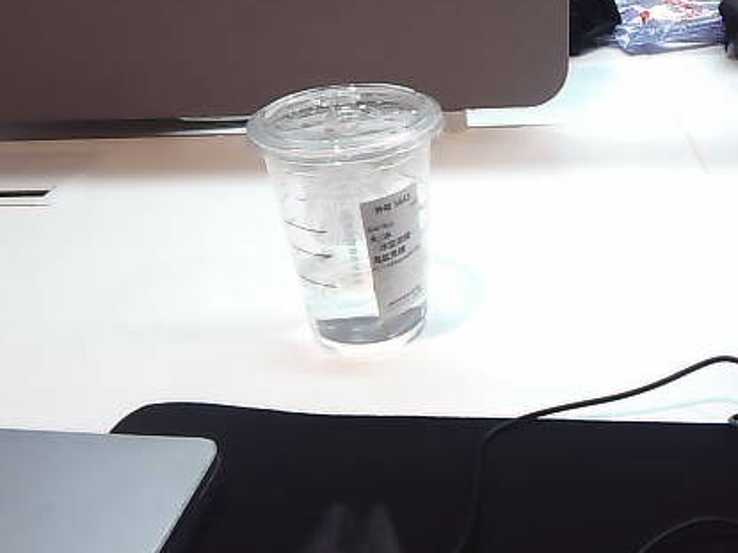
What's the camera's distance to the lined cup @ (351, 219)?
About 385 mm from the camera.

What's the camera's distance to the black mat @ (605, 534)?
About 300 mm from the camera.

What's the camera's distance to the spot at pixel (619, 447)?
About 339 mm from the camera.

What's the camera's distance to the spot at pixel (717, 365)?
About 390 mm from the camera.

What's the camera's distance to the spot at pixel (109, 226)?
About 612 mm from the camera.

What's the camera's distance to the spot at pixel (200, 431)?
About 378 mm from the camera.

